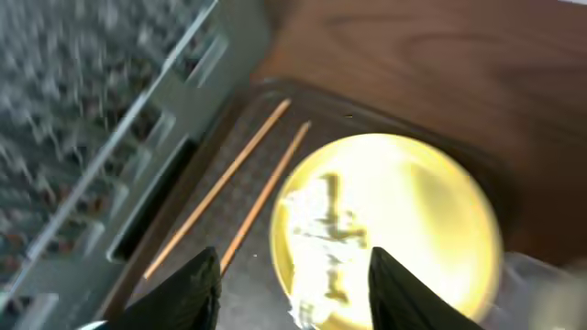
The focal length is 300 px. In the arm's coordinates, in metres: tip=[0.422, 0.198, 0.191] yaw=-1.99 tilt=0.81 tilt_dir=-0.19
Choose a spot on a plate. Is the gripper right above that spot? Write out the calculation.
Plate: at (414, 211)
Where the gripper would land: (340, 273)
Offset right in the picture ≈ 0.069 m
Offset up in the picture ≈ 0.052 m
Picture right, in the arm's axes = (cos(yaw), sin(yaw)) = (cos(-1.99), sin(-1.99)) = (-0.407, -0.913)
Picture up, in the arm's axes = (-sin(yaw), cos(yaw)) = (0.913, -0.407)
Move = offset right * picture right + offset up * picture up = 0.069 * (-0.407, -0.913) + 0.052 * (0.913, -0.407) = (0.019, -0.084) m
New position = tip + move = (0.422, 0.198) + (0.019, -0.084) = (0.441, 0.114) m
Length of the move = sqrt(0.019^2 + (-0.084)^2) = 0.086 m
Lined up (within 0.02 m)? 0.086 >= 0.02, so no
